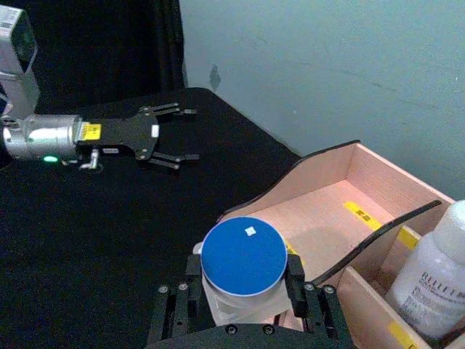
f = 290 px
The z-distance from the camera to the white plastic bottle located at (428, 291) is 18.6 centimetres.
